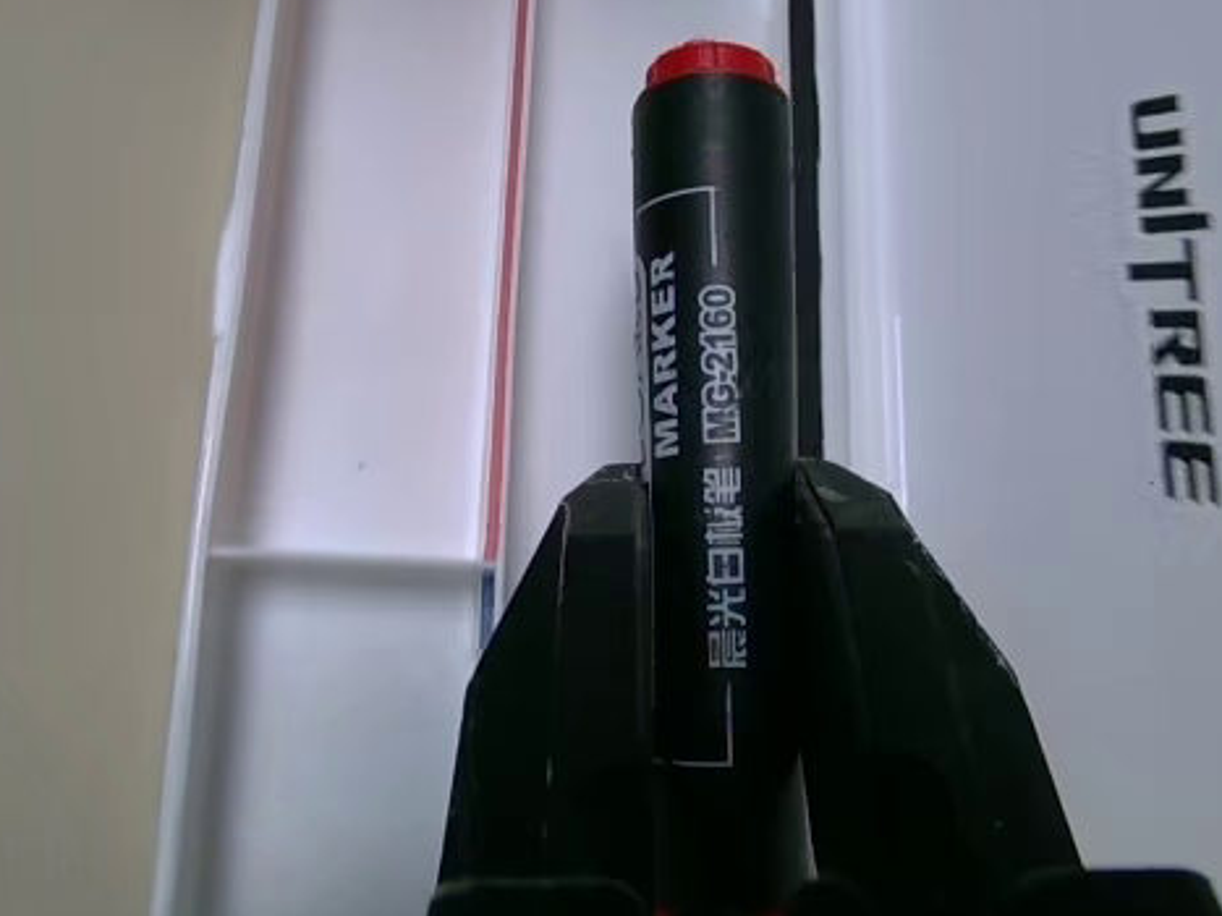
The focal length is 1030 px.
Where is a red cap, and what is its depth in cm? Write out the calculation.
Location: (694, 58)
Edges: (652, 64), (770, 62)
Span in pixels = √((770 - 652)² + (64 - 62)²) = 118 px
Physical span ≈ 1.2 cm
Distance = focal length × physical span / span in pixels = 1030 × 1.2 / 118 = 10.5 cm
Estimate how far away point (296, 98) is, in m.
0.151
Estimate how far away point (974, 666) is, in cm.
8.0
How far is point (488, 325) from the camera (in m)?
0.153
